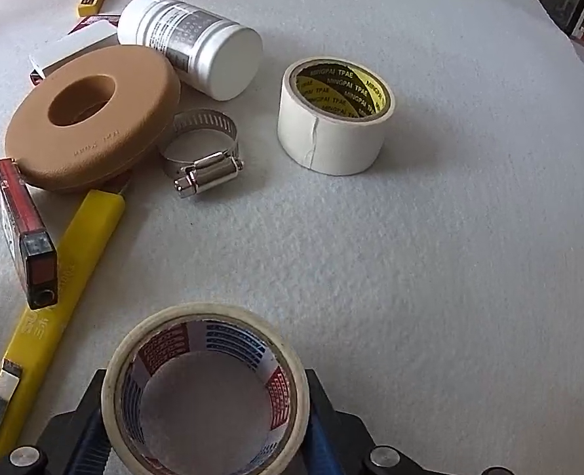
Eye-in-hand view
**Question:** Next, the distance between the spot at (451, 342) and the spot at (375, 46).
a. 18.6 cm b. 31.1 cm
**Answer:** a. 18.6 cm

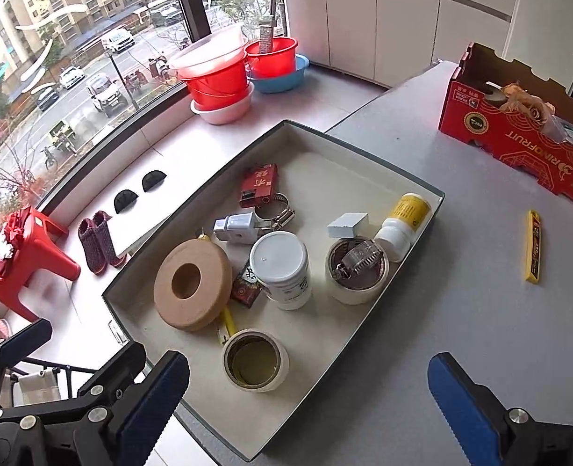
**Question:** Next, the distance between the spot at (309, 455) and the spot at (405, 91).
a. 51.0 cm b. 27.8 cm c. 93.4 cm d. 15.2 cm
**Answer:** a. 51.0 cm

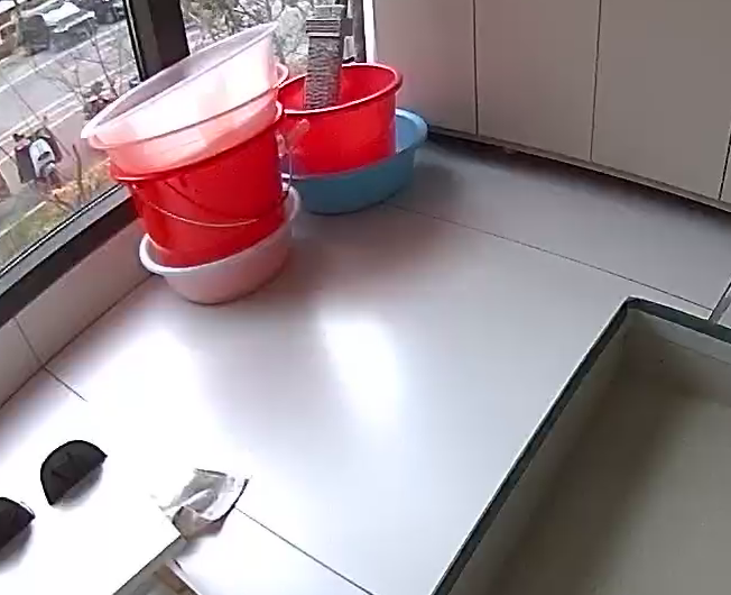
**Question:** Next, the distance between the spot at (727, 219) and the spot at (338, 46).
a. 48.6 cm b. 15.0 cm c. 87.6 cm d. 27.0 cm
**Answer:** c. 87.6 cm

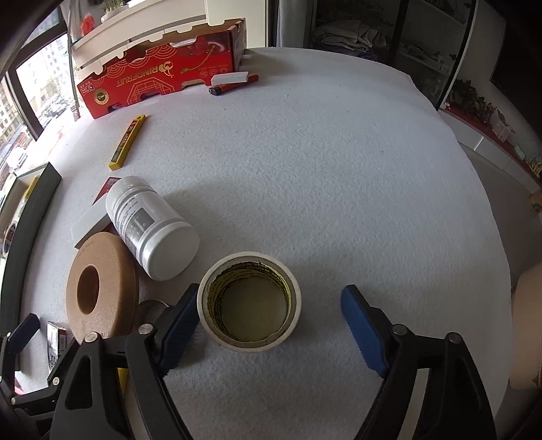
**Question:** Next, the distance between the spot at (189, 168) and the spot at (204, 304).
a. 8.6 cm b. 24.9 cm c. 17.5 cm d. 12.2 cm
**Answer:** d. 12.2 cm

